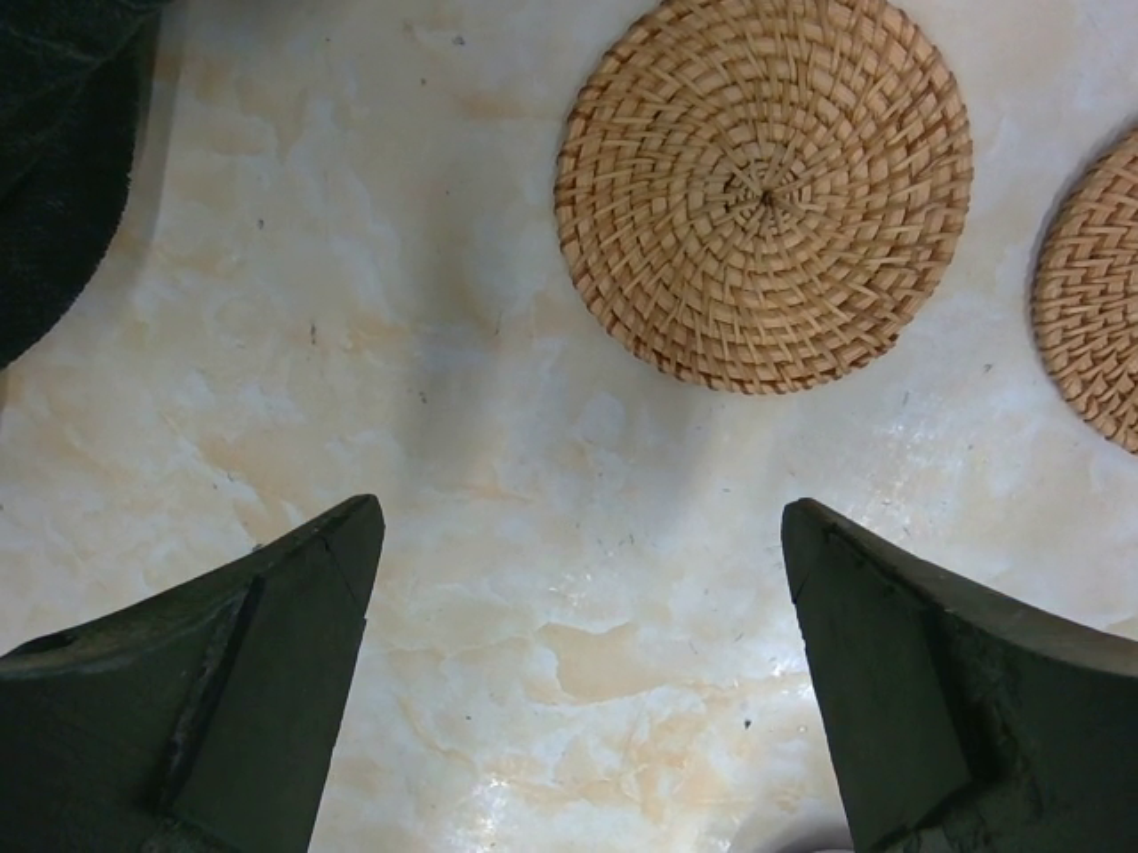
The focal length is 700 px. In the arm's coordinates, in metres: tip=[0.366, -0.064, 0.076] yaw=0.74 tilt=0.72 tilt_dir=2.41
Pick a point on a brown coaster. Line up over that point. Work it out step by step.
Brown coaster: at (765, 164)
Where the gripper would land: (602, 461)
Error right in the picture ≈ 0.043 m
Error up in the picture ≈ 0.081 m
Picture right, in the arm's axes = (cos(yaw), sin(yaw)) = (cos(0.74), sin(0.74)) = (0.738, 0.674)
Picture up, in the arm's axes = (-sin(yaw), cos(yaw)) = (-0.674, 0.738)
Move = error right × picture right + error up × picture up = 0.043 × (0.738, 0.674) + 0.081 × (-0.674, 0.738) = (-0.023, 0.089) m
Target = tip + move = (0.366, -0.064) + (-0.023, 0.089) = (0.343, 0.025) m
Length of the move = √((-0.023)² + 0.089²) = 0.092 m
Lined up to begin with (within 0.02 m)? 0.092 ≥ 0.02, so no
